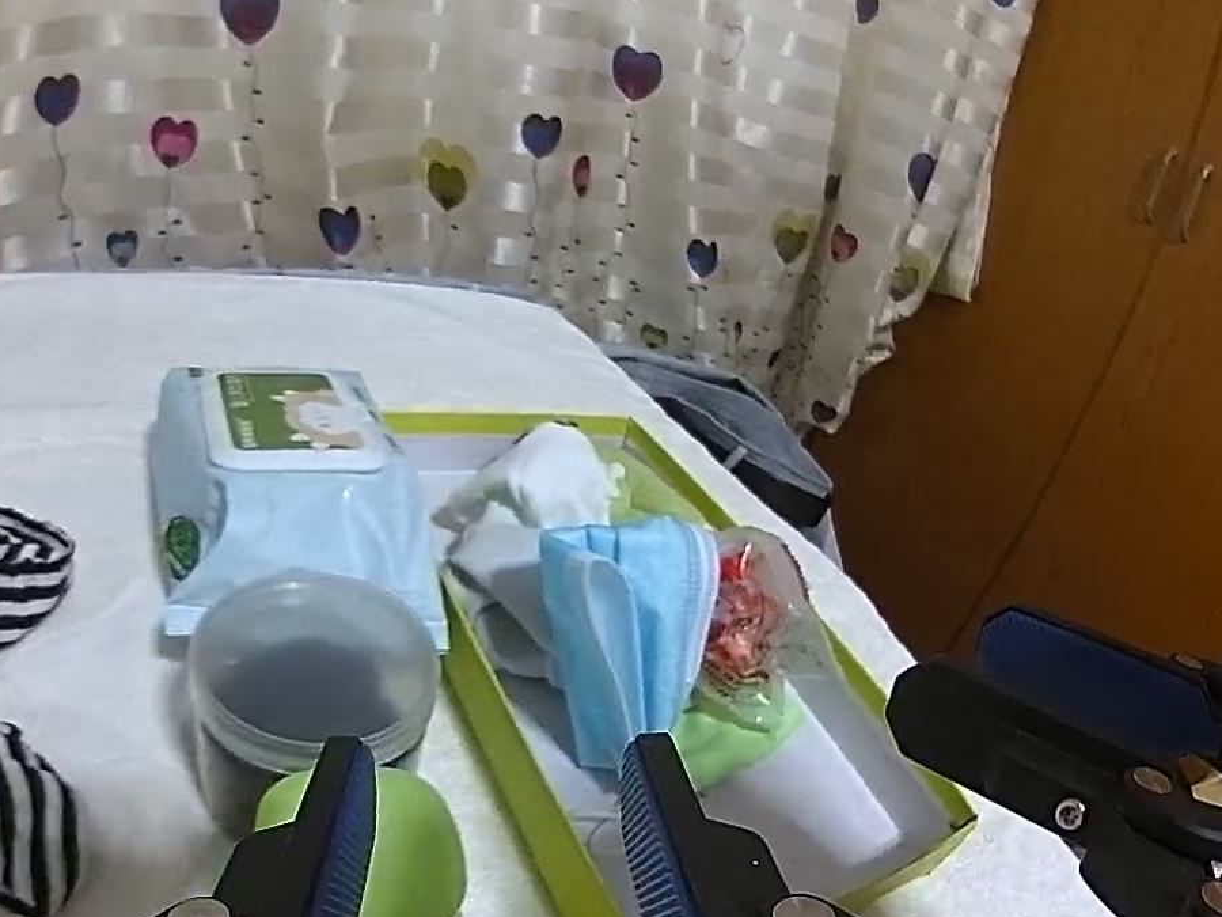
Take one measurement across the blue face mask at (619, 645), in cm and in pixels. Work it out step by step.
Physical span ≈ 4.9 cm
Opposite edges: (553, 653), (705, 635)
Span in the image = sqrt((705 - 553)^2 + (653 - 635)^2) = 153 px
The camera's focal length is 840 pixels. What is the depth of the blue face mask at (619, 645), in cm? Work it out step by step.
Depth = focal length * physical span / span in the image = 840 * 4.9 / 153 = 26.9 cm
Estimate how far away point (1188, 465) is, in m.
0.689
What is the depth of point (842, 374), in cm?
104.1
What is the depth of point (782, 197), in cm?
94.0
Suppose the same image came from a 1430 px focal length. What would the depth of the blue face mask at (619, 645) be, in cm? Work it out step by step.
Depth = focal length * physical span / span in the image = 1430 * 4.9 / 153 = 45.8 cm
